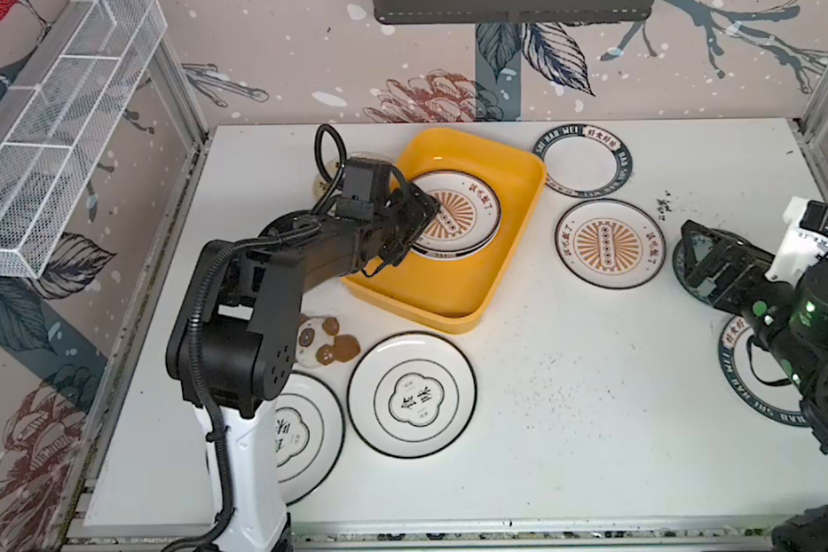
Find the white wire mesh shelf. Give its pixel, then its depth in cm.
(34, 184), 74.5 cm
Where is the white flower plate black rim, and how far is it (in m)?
(412, 393), 0.893 m
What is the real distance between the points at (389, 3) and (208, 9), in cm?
35.6
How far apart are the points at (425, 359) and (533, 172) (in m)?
0.361
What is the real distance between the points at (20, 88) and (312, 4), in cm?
44.4
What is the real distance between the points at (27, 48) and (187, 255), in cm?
38.6
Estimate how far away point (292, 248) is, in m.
0.626
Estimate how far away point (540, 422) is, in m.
0.871
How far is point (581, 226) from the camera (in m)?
1.074
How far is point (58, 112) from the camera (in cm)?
82.0
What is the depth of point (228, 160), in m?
1.206
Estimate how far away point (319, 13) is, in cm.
107.8
